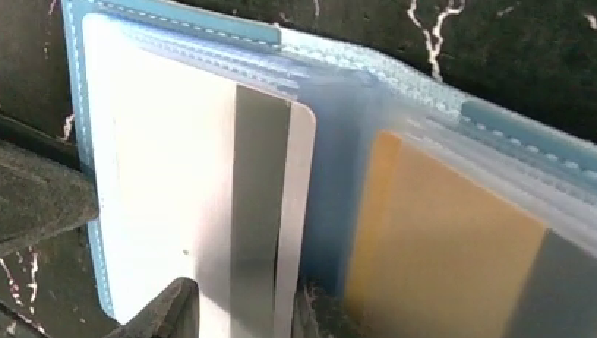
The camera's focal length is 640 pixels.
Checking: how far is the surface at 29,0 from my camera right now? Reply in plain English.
It's roughly 16.1 cm from the lens.
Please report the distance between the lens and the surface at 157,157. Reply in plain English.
I'd estimate 14.5 cm.
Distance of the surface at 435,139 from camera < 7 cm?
No.
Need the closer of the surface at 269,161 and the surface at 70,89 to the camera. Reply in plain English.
the surface at 269,161
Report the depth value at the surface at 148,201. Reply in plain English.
Maybe 15.2 cm.
